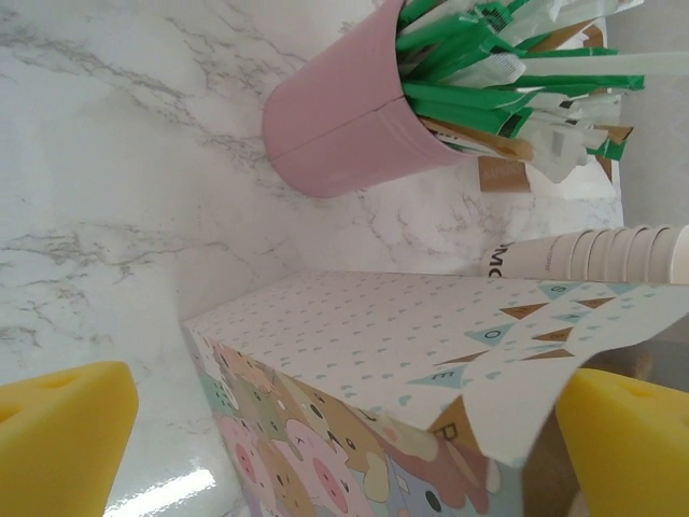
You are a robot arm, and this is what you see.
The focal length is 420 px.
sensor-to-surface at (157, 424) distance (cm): 29
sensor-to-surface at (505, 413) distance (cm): 10
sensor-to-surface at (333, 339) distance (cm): 18
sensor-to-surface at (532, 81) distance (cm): 21
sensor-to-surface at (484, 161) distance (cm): 48
